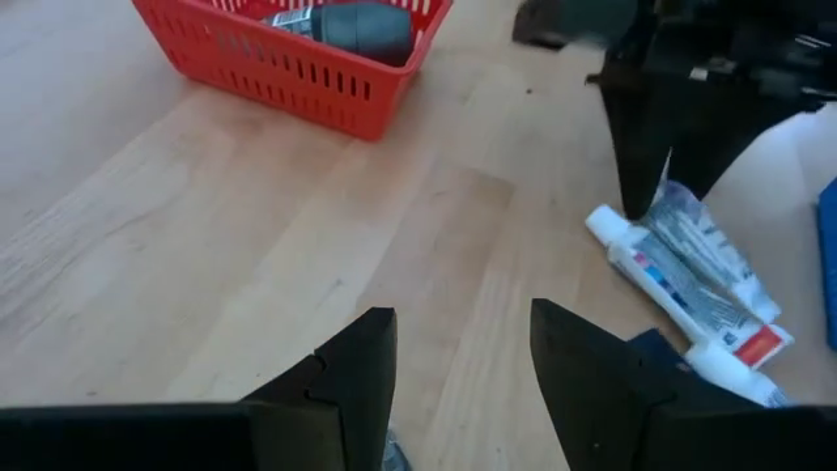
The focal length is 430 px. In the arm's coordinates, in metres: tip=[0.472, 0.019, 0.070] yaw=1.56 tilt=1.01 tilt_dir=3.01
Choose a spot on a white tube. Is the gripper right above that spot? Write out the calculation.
White tube: pixel (710, 319)
Going straight down, the gripper lands at: (411, 398)
Gap right in the image ≈ 0.133 m
Gap up in the image ≈ 0.035 m
Image right, in the arm's axes = (cos(yaw), sin(yaw)) = (cos(1.56), sin(1.56)) = (0.011, 1.000)
Image up, in the arm's axes = (-sin(yaw), cos(yaw)) = (-1.000, 0.011)
Move = gap right * image right + gap up * image up = 0.133 * (0.011, 1.000) + 0.035 * (-1.000, 0.011) = (-0.034, 0.133) m
Target = tip + move = (0.472, 0.019) + (-0.034, 0.133) = (0.438, 0.152) m
Distance to move = sqrt((-0.034)^2 + 0.133^2) = 0.137 m
Lined up (within 0.02 m)? 0.137 >= 0.02, so no
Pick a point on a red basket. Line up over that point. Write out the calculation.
Red basket: pixel (338, 89)
Going straight down, the gripper lands at: (411, 398)
Gap right in the image ≈ -0.048 m
Gap up in the image ≈ 0.139 m
Image right, in the arm's axes = (cos(yaw), sin(yaw)) = (cos(1.56), sin(1.56)) = (0.011, 1.000)
Image up, in the arm's axes = (-sin(yaw), cos(yaw)) = (-1.000, 0.011)
Move = gap right * image right + gap up * image up = -0.048 * (0.011, 1.000) + 0.139 * (-1.000, 0.011) = (-0.140, -0.046) m
Target = tip + move = (0.472, 0.019) + (-0.140, -0.046) = (0.332, -0.027) m
Distance to move = sqrt((-0.140)^2 + (-0.046)^2) = 0.147 m
Lined up before the move (within 0.02 m)? 0.147 >= 0.02, so no
